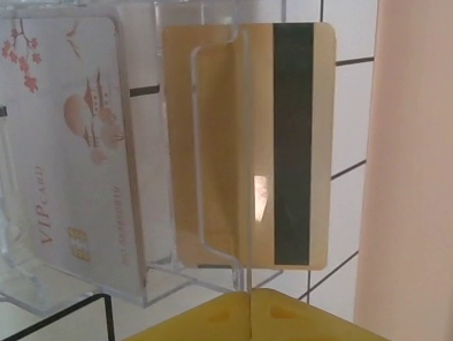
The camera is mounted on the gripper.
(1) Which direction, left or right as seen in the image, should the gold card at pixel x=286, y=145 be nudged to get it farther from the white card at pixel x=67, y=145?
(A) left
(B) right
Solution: (B) right
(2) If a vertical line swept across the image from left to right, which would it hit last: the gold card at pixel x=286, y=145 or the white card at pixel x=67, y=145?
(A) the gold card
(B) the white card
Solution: (A) the gold card
